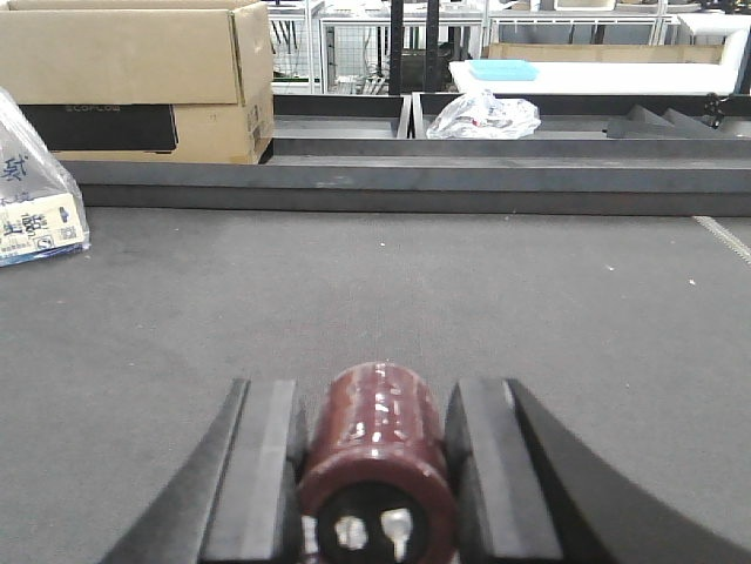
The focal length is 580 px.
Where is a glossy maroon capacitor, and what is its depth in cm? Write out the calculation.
Location: (377, 454)
Endpoints: (305, 462), (445, 462)
Size in the image = 445 - 305 = 140 px
Actual size ~ 2.3 cm
Distance = focal length * actual size / size in the image = 580 * 2.3 / 140 = 9.5 cm
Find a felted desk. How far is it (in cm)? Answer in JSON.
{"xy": [351, 282], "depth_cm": 71.5}
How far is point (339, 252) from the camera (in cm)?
78.5
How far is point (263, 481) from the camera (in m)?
0.082
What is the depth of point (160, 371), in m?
0.567
